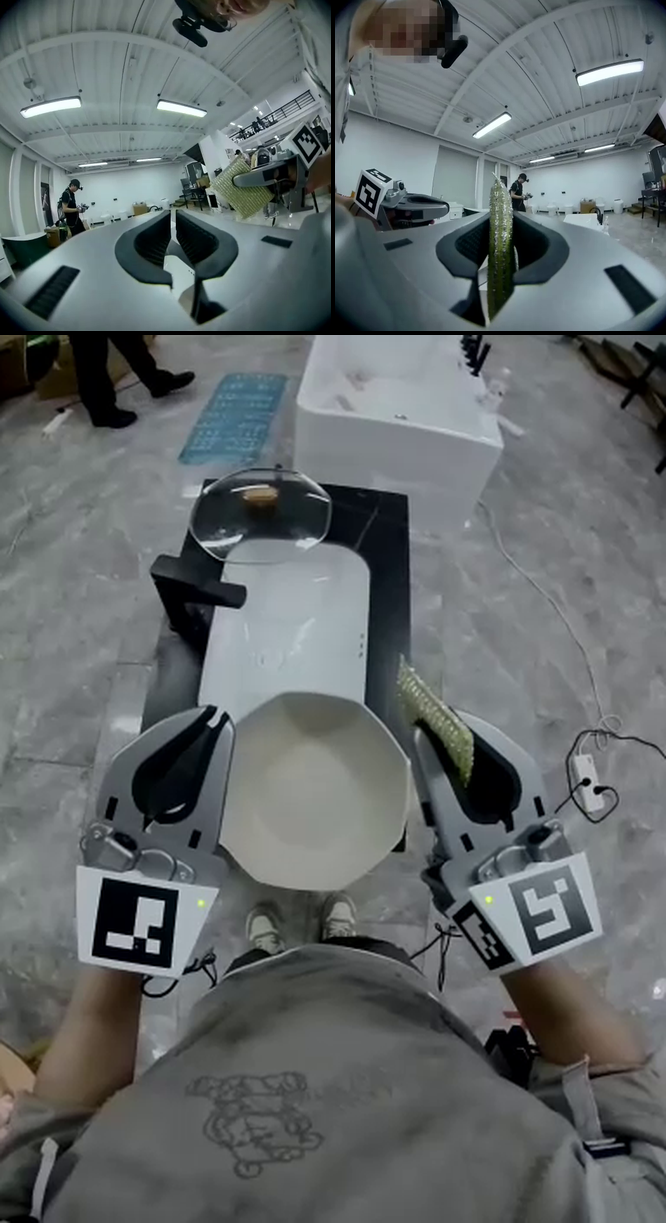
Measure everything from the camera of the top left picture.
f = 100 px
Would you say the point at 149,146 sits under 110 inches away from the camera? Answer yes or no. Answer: No.
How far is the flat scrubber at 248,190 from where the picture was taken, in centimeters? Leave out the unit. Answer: 15.8
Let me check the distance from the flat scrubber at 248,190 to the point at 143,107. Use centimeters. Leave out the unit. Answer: 231.7
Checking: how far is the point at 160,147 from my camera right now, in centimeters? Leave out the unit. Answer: 442.5
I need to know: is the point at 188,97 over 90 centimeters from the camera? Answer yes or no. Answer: Yes.
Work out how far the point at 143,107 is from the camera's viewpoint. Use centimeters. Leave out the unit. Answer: 194.0
